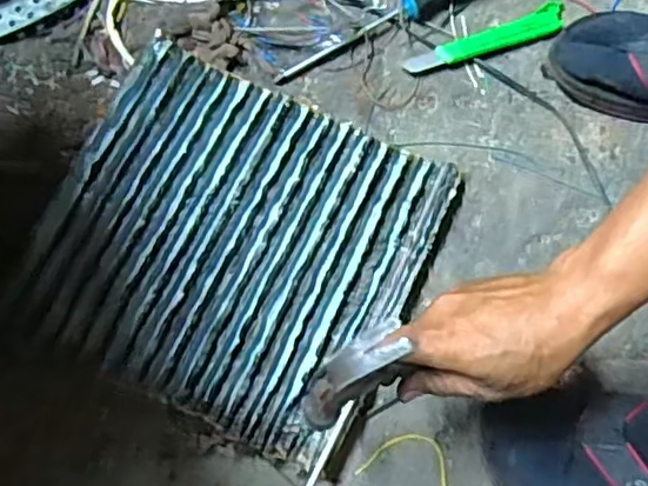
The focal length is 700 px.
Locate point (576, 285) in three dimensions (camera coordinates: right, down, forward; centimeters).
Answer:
(14.8, 2.5, 40.9)

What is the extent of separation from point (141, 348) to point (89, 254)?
3.63 inches

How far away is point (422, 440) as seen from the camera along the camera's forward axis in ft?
1.865

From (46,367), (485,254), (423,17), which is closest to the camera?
(46,367)

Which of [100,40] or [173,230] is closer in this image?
[173,230]

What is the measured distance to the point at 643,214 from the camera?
1.257 ft

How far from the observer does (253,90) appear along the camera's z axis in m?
0.624

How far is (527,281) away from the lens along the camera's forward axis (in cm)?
44.0

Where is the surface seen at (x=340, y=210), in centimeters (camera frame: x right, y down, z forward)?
(1.4, -2.9, 59.7)

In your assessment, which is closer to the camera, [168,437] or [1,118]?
[168,437]

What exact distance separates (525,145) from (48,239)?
0.427 meters

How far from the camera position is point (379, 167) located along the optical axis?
0.611m

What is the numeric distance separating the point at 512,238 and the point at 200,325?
280 mm

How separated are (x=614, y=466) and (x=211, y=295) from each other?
33.0 cm

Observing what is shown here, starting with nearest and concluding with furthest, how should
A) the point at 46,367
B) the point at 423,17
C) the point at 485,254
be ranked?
1. the point at 46,367
2. the point at 485,254
3. the point at 423,17

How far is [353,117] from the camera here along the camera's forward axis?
65.0 cm

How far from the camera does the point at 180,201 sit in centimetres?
59.0

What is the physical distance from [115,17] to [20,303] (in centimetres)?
27.8

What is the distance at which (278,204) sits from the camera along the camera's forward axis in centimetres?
59.7

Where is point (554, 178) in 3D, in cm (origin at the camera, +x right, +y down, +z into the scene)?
(21.1, -5.9, 63.2)

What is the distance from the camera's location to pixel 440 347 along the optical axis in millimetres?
432

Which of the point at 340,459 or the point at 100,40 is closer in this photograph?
the point at 340,459

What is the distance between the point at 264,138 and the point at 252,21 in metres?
0.159
